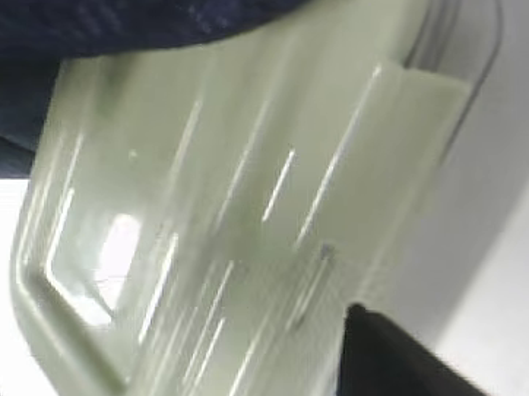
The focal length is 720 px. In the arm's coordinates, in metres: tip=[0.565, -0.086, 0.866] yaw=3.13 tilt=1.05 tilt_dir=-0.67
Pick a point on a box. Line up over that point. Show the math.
Box: pixel (244, 206)
Where the gripper would land: (286, 352)
Gap right in the image ≈ -0.003 m
Gap up in the image ≈ 0.029 m
Image right, in the arm's axes = (cos(yaw), sin(yaw)) = (cos(3.13), sin(3.13)) = (-1.000, 0.012)
Image up, in the arm's axes = (-sin(yaw), cos(yaw)) = (-0.012, -1.000)
Move = gap right × image right + gap up × image up = -0.003 × (-1.000, 0.012) + 0.029 × (-0.012, -1.000) = (0.003, -0.029) m
New position = tip + move = (0.565, -0.086) + (0.003, -0.029) = (0.568, -0.115) m
Length of the move = √(0.003² + (-0.029)²) = 0.029 m
Already lined up (within 0.02 m)? 0.029 ≥ 0.02, so no
